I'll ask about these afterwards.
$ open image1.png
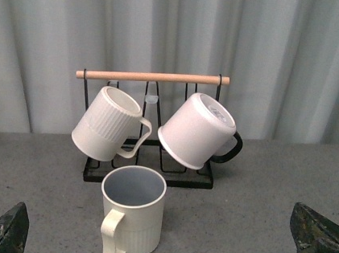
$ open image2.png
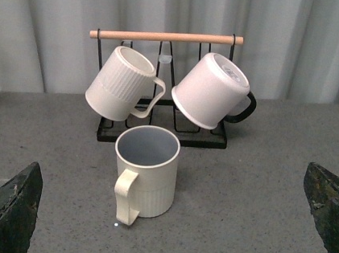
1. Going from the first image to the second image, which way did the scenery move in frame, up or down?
up
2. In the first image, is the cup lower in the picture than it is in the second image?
yes
